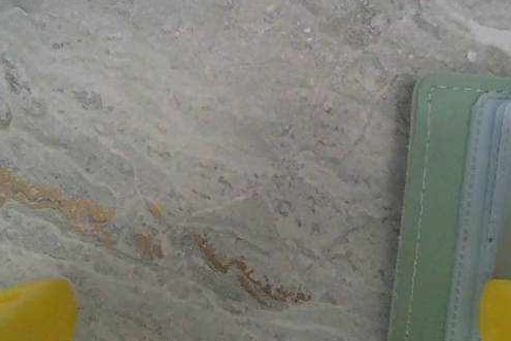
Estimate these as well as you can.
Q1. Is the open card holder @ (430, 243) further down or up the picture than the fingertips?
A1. In the picture, the open card holder @ (430, 243) appears further up.

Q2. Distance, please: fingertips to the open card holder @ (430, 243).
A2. It's 3.8 cm.

